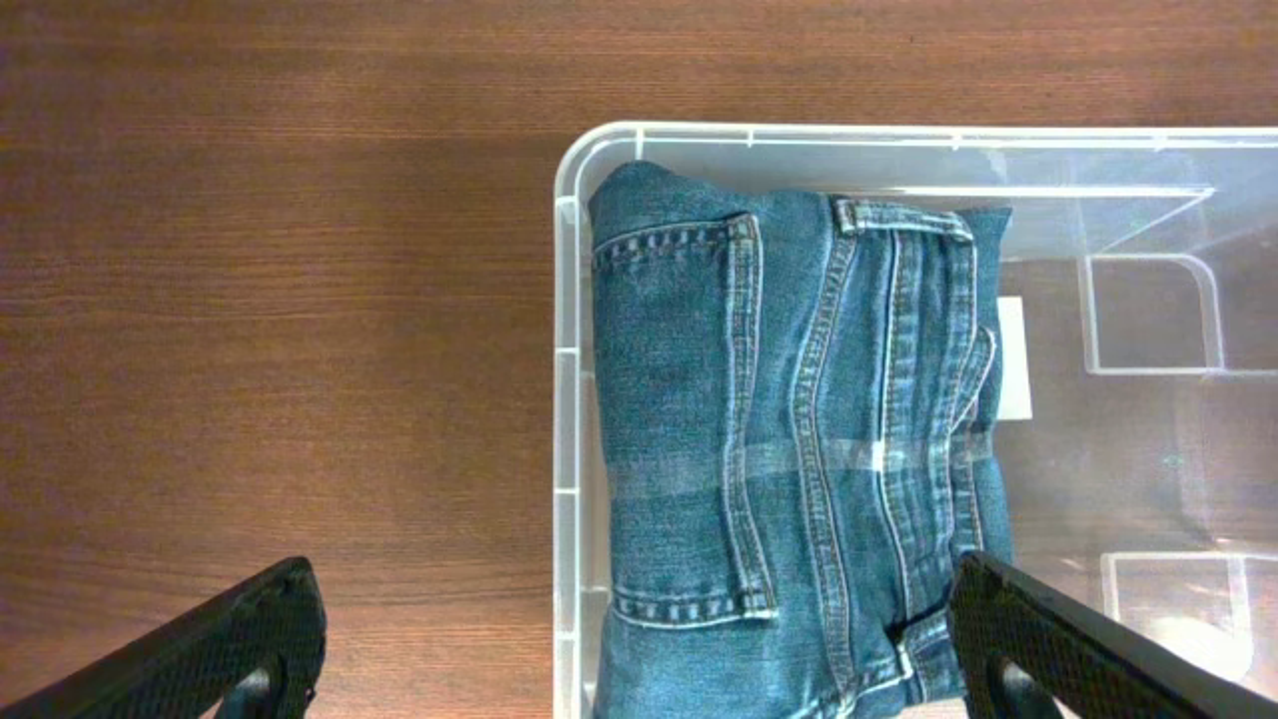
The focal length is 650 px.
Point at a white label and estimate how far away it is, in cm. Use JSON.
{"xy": [1019, 396], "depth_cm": 38.0}
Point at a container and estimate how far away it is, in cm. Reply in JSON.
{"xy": [1139, 458], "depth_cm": 38.1}
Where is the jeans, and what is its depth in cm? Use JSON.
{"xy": [795, 316], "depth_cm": 25.8}
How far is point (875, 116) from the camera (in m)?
0.401
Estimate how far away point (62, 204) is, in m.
0.380
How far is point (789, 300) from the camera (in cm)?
25.4
